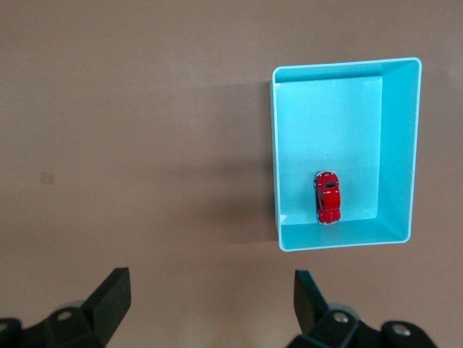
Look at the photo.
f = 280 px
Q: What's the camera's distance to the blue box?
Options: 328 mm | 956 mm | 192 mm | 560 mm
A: 560 mm
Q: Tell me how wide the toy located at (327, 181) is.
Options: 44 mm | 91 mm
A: 44 mm
